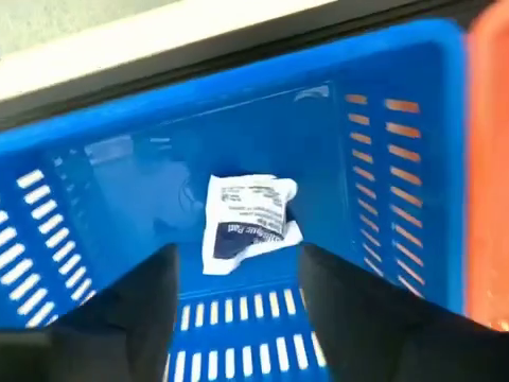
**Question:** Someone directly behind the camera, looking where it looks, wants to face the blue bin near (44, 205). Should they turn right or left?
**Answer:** left

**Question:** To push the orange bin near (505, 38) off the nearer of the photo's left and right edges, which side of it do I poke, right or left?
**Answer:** left

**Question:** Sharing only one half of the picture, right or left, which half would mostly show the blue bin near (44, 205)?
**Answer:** left

